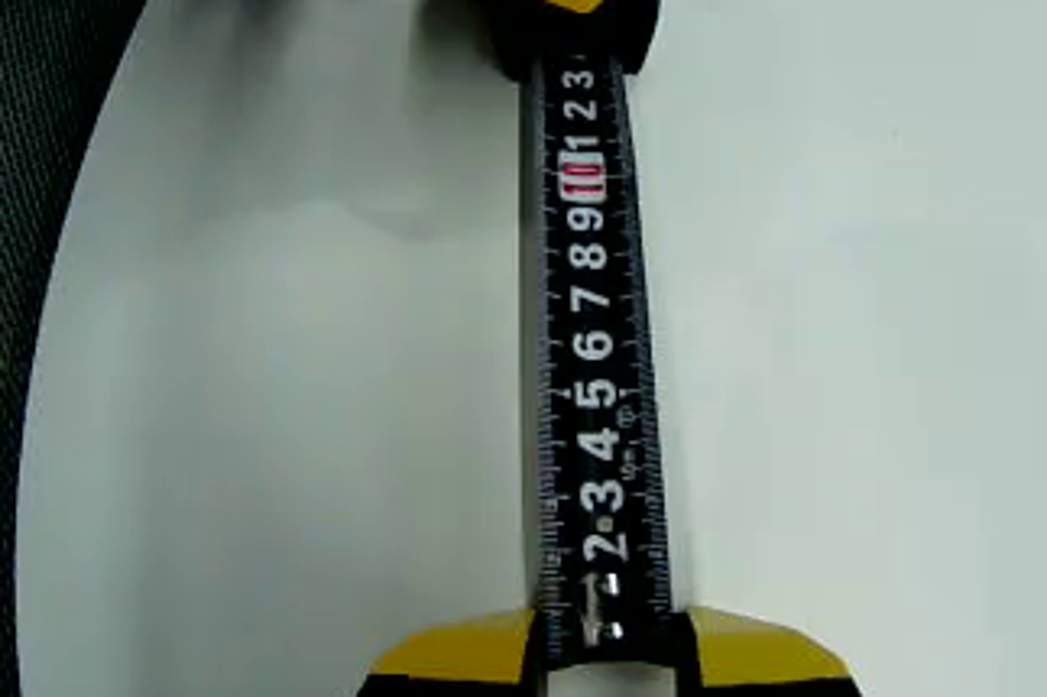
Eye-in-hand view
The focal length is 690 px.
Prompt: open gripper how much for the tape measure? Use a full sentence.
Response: Edge to edge, the tape measure spans 0.9 in.

